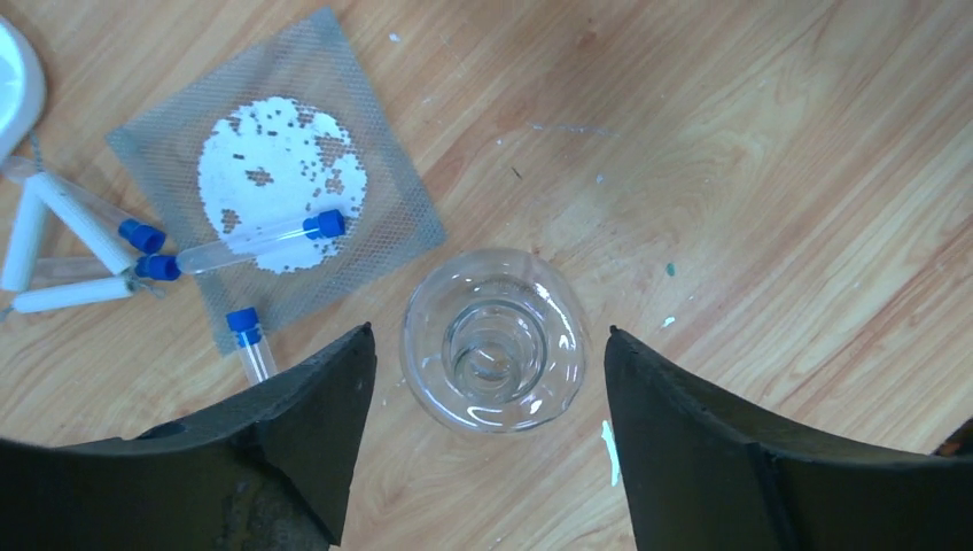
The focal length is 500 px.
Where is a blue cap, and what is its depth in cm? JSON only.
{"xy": [326, 224], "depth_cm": 23.3}
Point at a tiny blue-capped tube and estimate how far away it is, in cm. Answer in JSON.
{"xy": [241, 320], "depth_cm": 22.8}
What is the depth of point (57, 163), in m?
0.248
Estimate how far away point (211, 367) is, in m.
0.252
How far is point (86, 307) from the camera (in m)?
0.253
